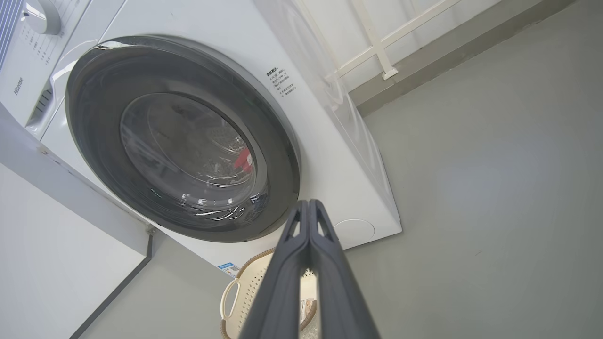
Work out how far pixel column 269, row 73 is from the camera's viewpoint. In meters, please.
0.348 meters.
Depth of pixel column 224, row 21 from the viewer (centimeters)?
31.3 centimeters.
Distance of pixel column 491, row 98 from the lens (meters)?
0.699 meters.
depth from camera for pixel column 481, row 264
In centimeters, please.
41.0 centimeters.
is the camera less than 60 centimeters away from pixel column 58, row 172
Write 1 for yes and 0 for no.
0
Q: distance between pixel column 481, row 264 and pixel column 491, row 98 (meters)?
0.558 meters.
